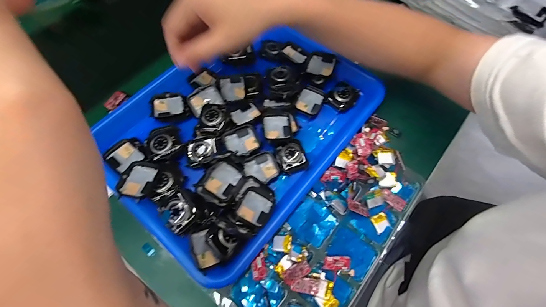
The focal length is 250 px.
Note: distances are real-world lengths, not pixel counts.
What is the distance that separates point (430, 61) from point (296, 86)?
156 millimetres

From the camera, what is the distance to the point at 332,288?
0.270m

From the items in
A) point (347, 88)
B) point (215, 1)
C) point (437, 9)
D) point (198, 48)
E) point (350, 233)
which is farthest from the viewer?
point (437, 9)

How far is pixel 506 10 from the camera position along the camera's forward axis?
0.341 meters

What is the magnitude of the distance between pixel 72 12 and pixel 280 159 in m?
0.721

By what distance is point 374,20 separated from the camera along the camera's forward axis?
26.7 centimetres

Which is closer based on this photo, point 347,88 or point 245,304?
point 245,304

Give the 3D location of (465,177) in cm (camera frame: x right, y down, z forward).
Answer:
(46.8, 5.8, 61.2)

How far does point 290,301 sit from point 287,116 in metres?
0.216

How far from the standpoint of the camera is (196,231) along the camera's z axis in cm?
26.1

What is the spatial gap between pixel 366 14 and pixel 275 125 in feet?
0.513

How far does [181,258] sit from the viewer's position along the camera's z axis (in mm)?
249

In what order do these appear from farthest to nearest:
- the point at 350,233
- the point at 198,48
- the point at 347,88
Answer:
the point at 347,88 → the point at 350,233 → the point at 198,48

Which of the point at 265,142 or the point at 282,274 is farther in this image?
the point at 265,142

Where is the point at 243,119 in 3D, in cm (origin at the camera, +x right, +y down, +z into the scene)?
(-3.8, -4.5, 33.0)

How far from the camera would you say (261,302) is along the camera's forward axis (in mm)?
267

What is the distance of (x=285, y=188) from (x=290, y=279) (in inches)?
3.86

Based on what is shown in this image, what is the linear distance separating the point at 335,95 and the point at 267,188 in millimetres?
160

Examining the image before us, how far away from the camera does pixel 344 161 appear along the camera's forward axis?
1.029 feet

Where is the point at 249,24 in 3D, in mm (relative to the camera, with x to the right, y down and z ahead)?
(-24, -128, 250)

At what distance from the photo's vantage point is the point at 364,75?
0.346 metres

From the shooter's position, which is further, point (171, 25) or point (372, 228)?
point (372, 228)

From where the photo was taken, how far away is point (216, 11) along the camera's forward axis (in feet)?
0.785
